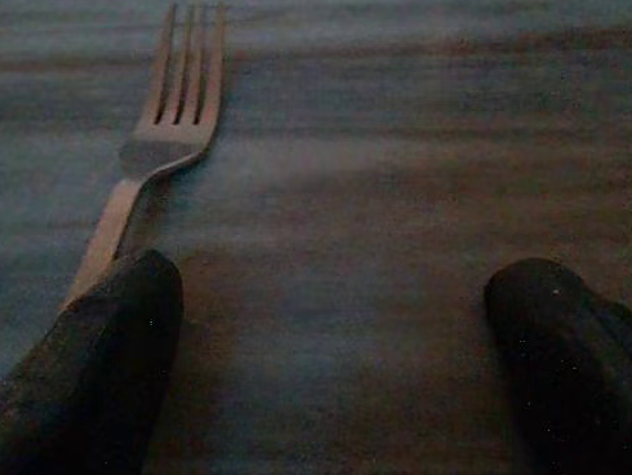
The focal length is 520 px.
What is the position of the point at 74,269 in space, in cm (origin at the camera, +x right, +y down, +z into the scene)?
(-5.2, 0.7, 11.0)

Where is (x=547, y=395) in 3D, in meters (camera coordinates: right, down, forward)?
(0.034, 0.023, 0.078)

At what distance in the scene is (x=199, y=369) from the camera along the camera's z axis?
0.317 ft

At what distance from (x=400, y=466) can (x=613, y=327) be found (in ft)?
0.128

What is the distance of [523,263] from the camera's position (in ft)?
0.309

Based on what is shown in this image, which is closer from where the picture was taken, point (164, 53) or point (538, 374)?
point (538, 374)

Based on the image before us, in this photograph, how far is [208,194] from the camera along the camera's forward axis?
4.91 inches

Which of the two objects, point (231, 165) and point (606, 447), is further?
point (231, 165)

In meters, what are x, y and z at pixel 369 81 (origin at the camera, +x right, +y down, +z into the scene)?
(0.015, -0.043, 0.148)

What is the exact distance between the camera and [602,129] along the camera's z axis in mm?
134

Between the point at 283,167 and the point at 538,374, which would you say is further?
the point at 283,167

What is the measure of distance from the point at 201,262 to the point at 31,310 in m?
0.035

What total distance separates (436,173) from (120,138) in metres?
0.081

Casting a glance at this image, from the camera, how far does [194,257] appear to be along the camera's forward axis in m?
0.113

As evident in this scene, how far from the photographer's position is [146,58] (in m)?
0.157

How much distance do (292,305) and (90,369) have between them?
49 mm

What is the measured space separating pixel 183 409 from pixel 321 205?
0.178 feet

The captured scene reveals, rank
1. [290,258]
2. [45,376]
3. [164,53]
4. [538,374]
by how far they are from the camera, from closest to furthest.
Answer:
[45,376] < [538,374] < [290,258] < [164,53]

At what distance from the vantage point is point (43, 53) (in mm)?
164

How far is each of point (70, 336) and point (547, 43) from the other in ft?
0.496

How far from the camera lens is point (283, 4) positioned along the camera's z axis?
0.173 m

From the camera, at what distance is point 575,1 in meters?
0.168

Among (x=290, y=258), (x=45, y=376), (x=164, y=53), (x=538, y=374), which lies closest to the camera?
(x=45, y=376)
